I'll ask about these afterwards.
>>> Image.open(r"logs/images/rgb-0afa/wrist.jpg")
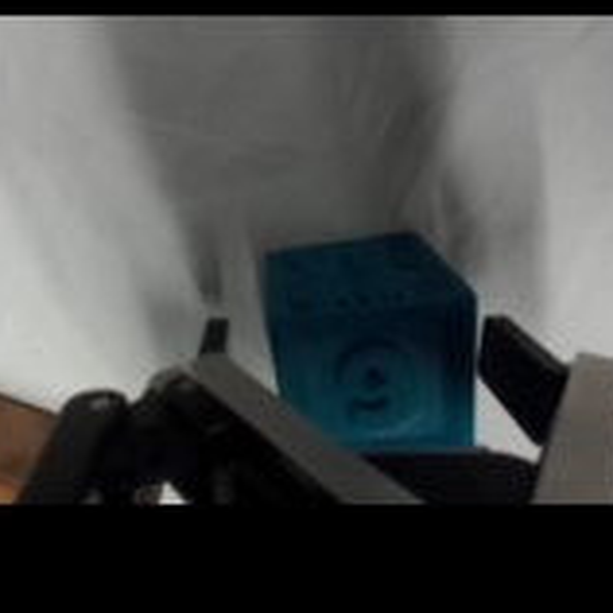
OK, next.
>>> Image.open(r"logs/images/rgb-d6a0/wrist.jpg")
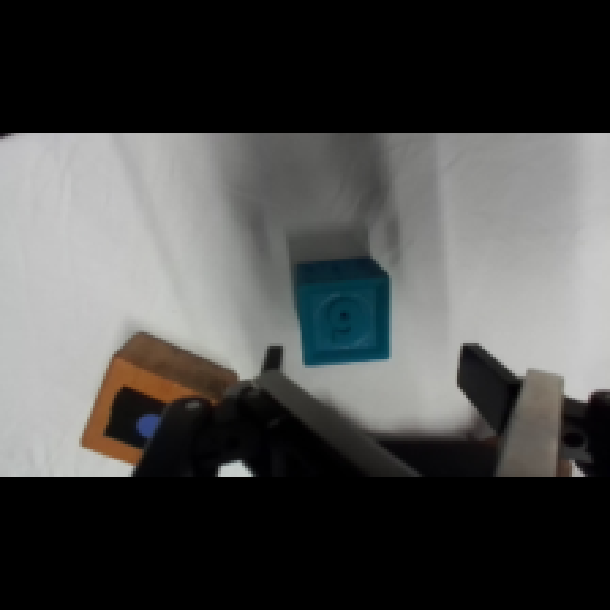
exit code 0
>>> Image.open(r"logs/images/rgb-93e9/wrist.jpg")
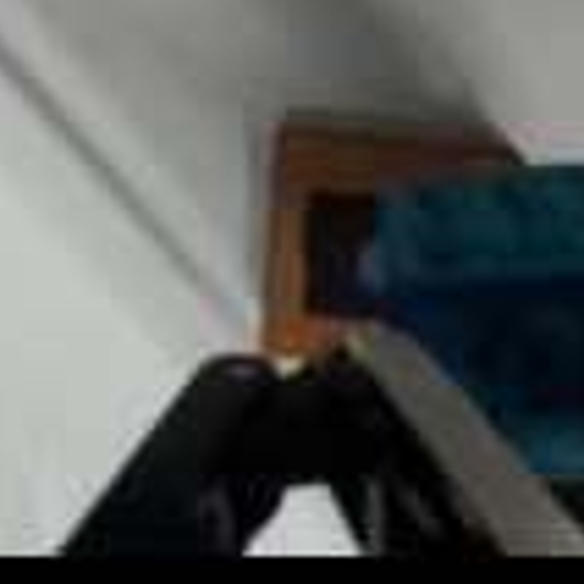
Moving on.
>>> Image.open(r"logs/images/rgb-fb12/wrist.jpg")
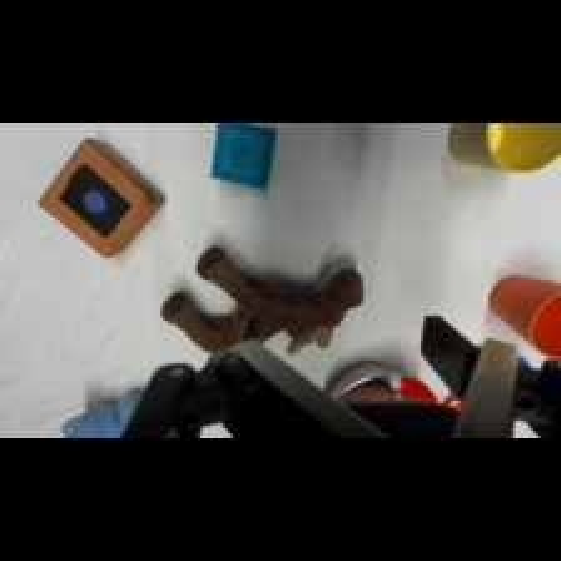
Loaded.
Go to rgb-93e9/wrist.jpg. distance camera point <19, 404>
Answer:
It's 32.2 cm away.
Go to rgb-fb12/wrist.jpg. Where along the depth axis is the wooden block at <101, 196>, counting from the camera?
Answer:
31.4 cm, roughly.
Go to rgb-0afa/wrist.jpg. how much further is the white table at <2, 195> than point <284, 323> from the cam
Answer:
It's 2.0 cm deeper.
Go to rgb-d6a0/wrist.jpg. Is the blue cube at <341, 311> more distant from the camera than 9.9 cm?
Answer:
Yes.
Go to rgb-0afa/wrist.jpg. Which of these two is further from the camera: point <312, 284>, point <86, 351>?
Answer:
It would be point <86, 351>.
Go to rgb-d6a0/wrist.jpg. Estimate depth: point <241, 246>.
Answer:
Estimated at 23.6 cm.
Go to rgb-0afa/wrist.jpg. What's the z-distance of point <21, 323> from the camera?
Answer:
Approximately 17.4 cm.
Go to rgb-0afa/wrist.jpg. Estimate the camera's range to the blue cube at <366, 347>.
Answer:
I'd say 13.6 cm.
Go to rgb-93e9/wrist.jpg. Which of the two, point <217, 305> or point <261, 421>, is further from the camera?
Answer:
Farther: point <217, 305>
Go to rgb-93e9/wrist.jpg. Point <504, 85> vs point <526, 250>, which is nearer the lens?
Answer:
Point <526, 250> is closer.
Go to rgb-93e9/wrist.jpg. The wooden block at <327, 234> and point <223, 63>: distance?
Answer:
roughly 7.8 cm
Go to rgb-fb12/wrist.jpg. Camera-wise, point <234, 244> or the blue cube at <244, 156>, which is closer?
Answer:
The blue cube at <244, 156> sits closer.
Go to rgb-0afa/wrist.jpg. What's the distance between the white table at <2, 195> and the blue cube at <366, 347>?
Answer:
I'd say 13.4 cm.
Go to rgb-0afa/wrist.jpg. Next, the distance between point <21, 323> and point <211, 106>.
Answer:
That's roughly 11.1 cm.
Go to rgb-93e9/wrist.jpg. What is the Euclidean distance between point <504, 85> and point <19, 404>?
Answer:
Best guess: 25.1 cm.
